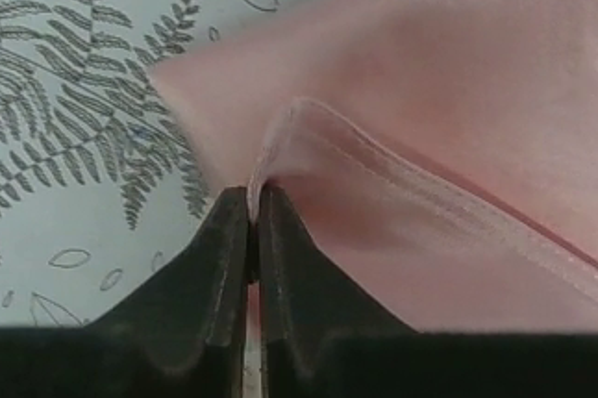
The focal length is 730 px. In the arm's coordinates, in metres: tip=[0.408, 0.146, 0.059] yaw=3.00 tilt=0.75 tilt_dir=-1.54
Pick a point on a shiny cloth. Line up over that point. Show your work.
Shiny cloth: pixel (571, 119)
Where the gripper would land: (275, 172)
Gap right in the picture: about 0.071 m
Gap up in the picture: about 0.013 m
Picture right, in the arm's axes = (cos(yaw), sin(yaw)) = (cos(3.00), sin(3.00)) = (-0.990, 0.141)
Picture up, in the arm's axes = (-sin(yaw), cos(yaw)) = (-0.141, -0.990)
Move = gap right * picture right + gap up * picture up = 0.071 * (-0.990, 0.141) + 0.013 * (-0.141, -0.990) = (-0.072, -0.003) m
New position = tip + move = (0.408, 0.146) + (-0.072, -0.003) = (0.336, 0.143) m
Distance to move = sqrt((-0.072)^2 + (-0.003)^2) = 0.072 m
Lined up already (within 0.02 m)? 0.072 >= 0.02, so no
